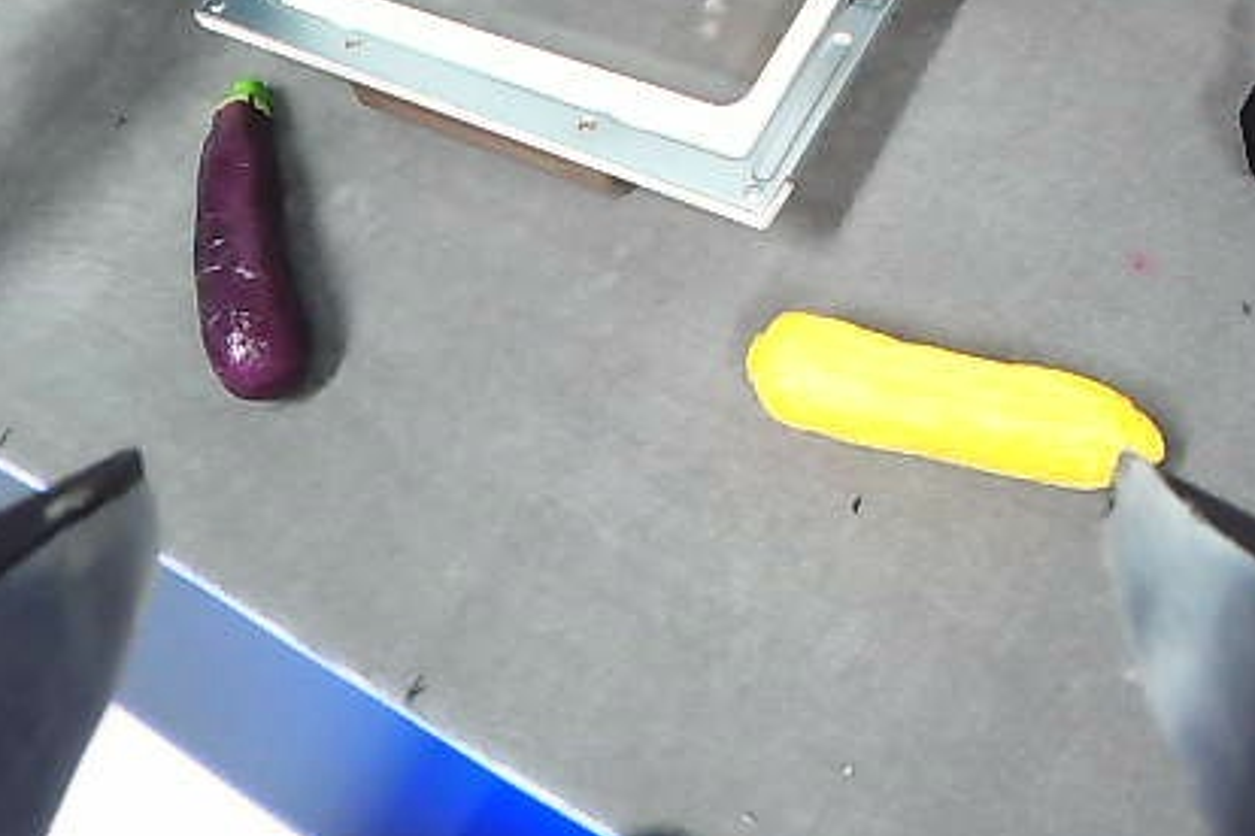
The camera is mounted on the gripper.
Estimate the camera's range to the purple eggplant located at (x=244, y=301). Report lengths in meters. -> 0.522 meters or so.
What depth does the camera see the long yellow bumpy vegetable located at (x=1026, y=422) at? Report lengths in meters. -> 0.429 meters from the camera.
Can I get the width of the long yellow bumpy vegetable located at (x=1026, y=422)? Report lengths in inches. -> I'd put it at 1.3 inches.
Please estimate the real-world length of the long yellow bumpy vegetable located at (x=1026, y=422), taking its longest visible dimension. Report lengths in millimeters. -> Approximately 135 millimeters.
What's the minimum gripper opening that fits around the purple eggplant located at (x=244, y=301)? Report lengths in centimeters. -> Something like 3.2 centimeters.
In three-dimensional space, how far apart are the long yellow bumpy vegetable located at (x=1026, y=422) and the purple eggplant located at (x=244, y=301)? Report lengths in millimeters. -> Just about 289 millimeters.
